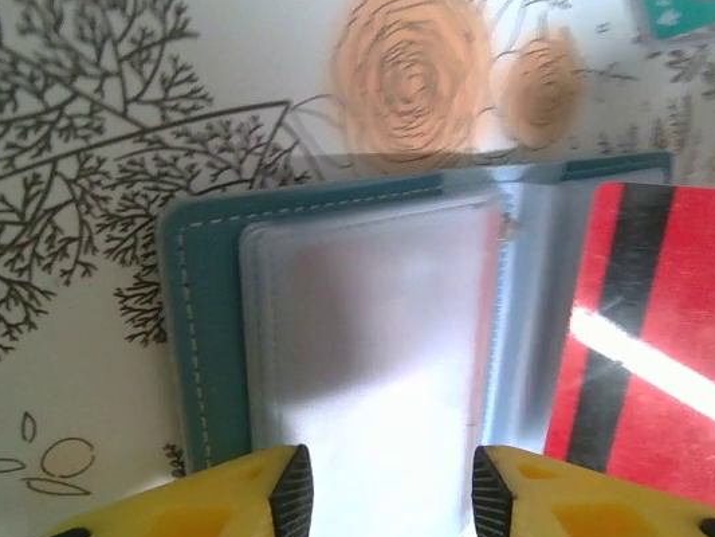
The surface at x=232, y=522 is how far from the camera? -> 65 millimetres
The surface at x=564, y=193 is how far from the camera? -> 123 millimetres
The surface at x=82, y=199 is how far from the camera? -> 76 millimetres
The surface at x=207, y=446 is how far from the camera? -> 93 millimetres
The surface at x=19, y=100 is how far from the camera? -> 69 millimetres
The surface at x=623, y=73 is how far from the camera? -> 145 millimetres
